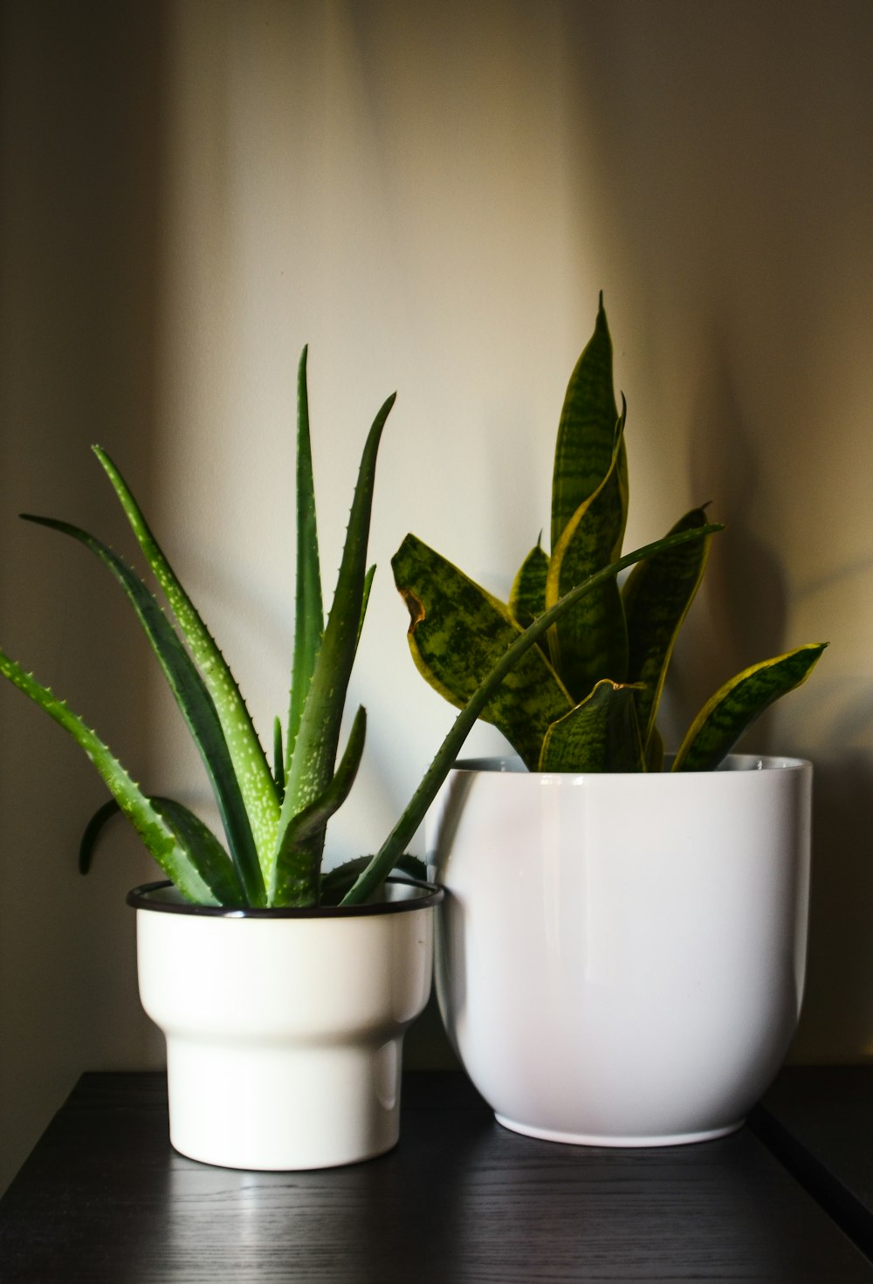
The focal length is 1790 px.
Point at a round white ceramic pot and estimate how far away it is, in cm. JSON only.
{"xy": [622, 944], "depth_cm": 82.5}
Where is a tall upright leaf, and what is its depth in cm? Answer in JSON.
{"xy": [335, 657], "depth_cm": 79.7}
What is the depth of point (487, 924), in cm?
85.1
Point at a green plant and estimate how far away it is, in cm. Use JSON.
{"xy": [603, 630], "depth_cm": 87.7}
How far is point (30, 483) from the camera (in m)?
0.98
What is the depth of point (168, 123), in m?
1.00
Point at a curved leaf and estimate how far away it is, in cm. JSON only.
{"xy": [212, 676], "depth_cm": 84.5}
